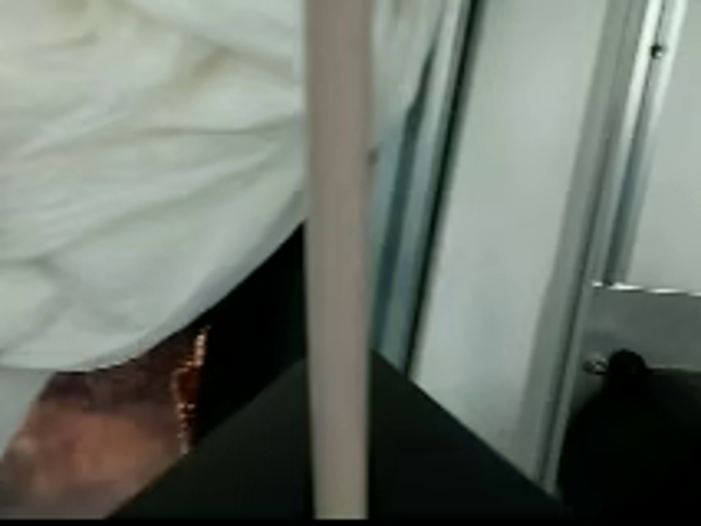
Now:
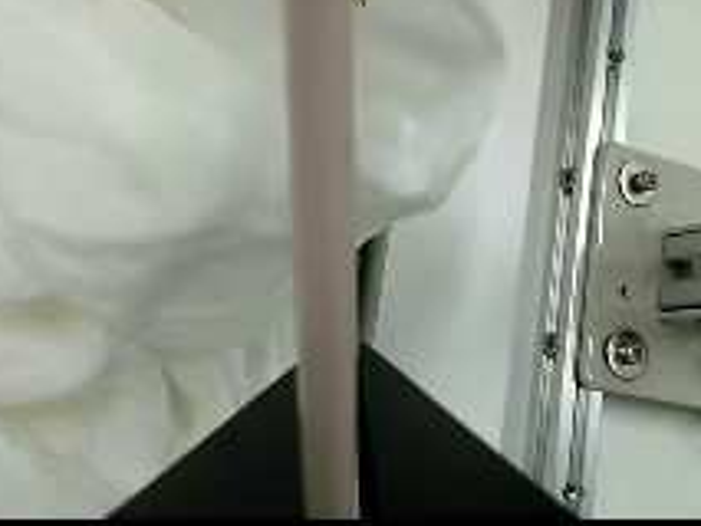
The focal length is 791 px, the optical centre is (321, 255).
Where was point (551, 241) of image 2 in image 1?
out of view
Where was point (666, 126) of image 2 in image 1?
out of view
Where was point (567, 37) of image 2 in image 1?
out of view
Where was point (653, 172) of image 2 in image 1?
out of view
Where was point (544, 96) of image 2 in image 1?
out of view
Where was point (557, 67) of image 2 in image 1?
out of view
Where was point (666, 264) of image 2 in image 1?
out of view
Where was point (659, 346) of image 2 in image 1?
out of view
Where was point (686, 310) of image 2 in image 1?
out of view
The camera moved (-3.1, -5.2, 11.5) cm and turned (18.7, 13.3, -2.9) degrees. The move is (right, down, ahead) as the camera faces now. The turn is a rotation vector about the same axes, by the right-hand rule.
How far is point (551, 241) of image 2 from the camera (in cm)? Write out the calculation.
Match in image 1: out of view, so can't triangulate
Depth by eye ≈ 31.9 cm
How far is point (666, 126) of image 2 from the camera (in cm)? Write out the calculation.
Match in image 1: out of view, so can't triangulate
Depth by eye ≈ 35.0 cm
